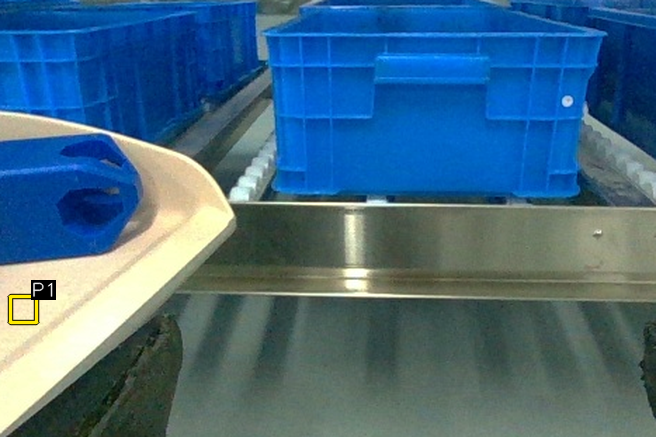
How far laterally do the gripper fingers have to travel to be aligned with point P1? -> 15.3 centimetres to the left
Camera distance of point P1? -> about 24.0 centimetres
